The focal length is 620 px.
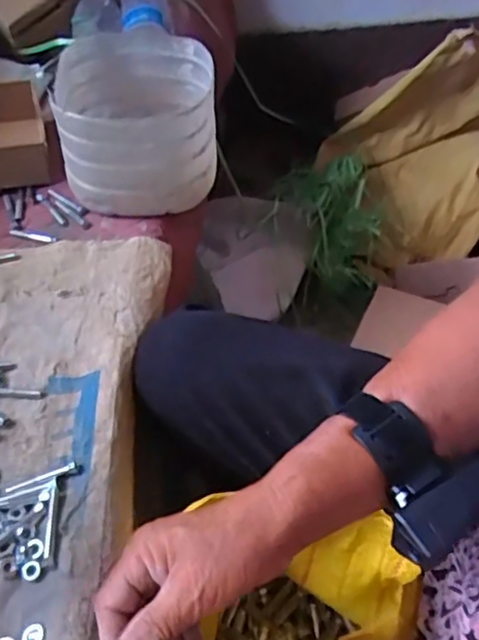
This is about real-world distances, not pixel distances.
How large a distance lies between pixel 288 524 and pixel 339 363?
0.614 ft

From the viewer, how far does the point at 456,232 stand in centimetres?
114.9

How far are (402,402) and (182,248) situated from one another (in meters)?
0.363

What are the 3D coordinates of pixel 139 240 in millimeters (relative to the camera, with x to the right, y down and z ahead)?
(-104, -78, 639)

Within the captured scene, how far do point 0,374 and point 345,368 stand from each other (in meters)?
0.297

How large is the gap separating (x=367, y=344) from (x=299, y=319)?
0.849ft

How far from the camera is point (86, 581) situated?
1.339 feet

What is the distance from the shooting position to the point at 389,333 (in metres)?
0.849

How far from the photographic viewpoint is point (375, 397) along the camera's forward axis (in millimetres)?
382

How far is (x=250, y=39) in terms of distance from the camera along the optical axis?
1.213 meters

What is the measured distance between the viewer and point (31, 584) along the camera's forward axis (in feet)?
1.348

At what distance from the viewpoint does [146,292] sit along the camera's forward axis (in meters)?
0.590

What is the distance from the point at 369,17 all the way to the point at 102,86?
2.339 feet

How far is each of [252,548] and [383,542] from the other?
0.565ft

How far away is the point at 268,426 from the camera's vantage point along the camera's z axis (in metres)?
0.488

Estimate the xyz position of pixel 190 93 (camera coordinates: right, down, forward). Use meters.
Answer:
(-0.056, -0.247, 0.710)

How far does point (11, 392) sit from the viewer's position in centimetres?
51.7

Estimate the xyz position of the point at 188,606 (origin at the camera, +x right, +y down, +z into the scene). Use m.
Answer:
(-0.027, 0.154, 0.318)
